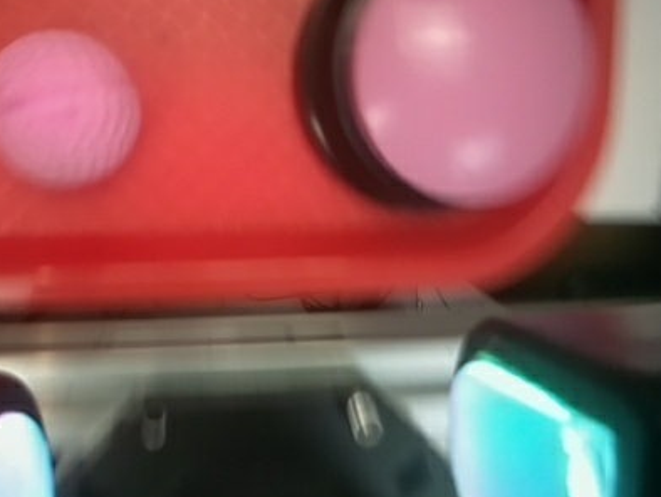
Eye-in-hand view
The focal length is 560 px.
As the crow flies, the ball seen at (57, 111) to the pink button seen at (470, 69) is 4 in.
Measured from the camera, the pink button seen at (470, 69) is 6 in away.
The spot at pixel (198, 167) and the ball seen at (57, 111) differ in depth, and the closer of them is the ball seen at (57, 111).
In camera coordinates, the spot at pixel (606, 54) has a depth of 7 in.
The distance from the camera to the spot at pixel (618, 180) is 8 in.
